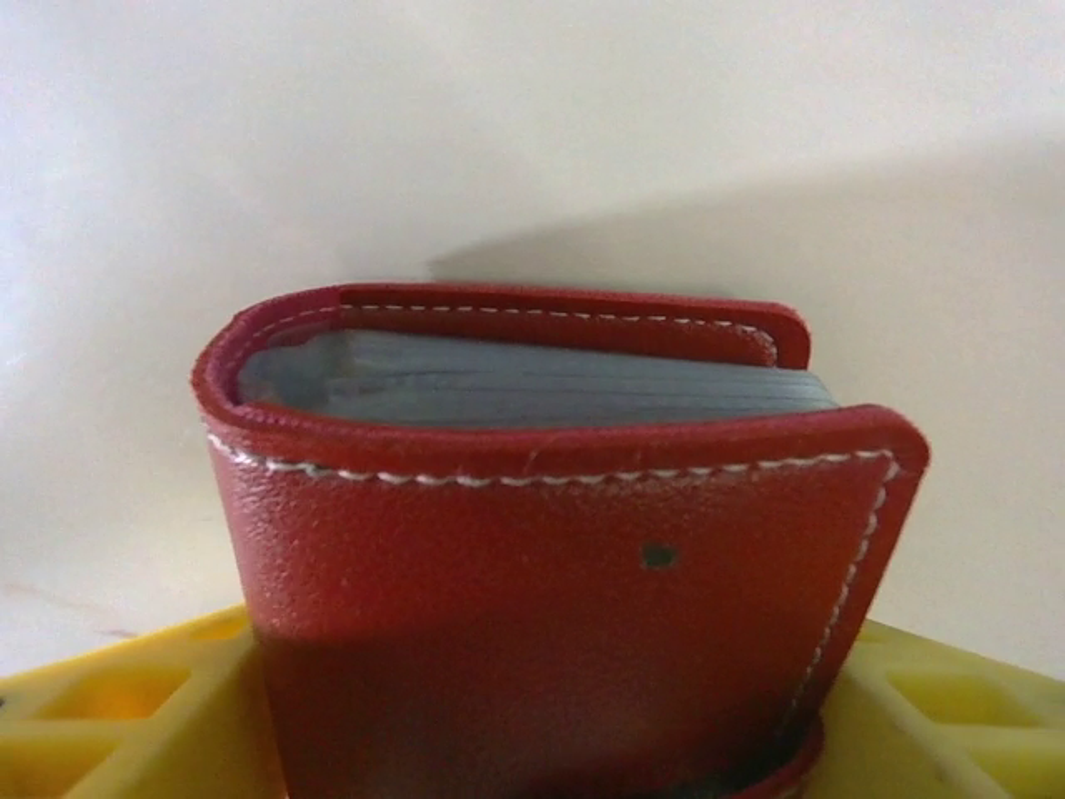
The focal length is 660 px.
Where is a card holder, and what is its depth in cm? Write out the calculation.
Pixel: (611, 611)
Edges: (233, 541), (894, 541)
Apparent size = 894 - 233 = 661 px
Physical size: about 6.0 cm
Depth = focal length * physical size / apparent size = 660 * 6.0 / 661 = 6.0 cm
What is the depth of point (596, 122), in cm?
7.6
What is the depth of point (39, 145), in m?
0.083
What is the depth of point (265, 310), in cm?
7.0
